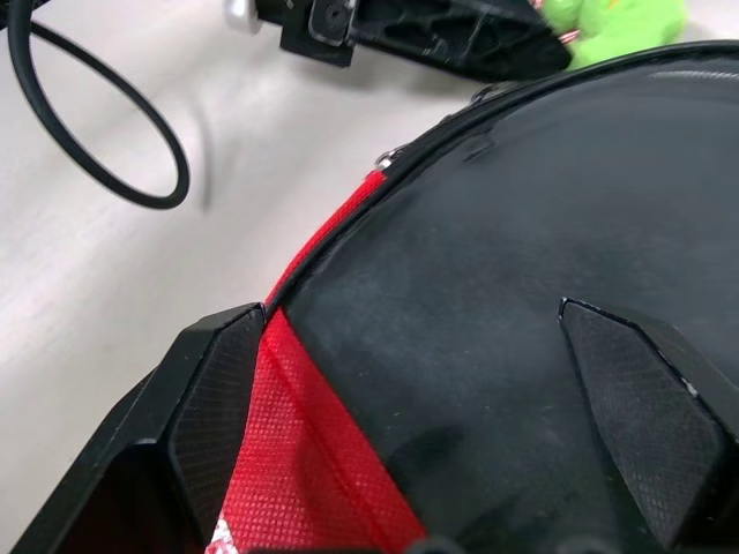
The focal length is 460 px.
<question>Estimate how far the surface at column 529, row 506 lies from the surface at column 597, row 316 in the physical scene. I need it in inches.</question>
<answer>1.6in.</answer>
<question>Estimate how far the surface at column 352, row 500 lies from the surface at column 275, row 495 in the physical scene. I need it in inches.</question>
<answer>0.7in.</answer>
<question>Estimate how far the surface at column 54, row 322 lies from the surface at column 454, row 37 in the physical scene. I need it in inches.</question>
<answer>7.5in.</answer>
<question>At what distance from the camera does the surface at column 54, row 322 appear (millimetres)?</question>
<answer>183mm.</answer>
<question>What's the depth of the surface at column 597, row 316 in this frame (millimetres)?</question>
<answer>88mm.</answer>
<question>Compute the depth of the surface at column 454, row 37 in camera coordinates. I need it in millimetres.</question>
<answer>159mm.</answer>
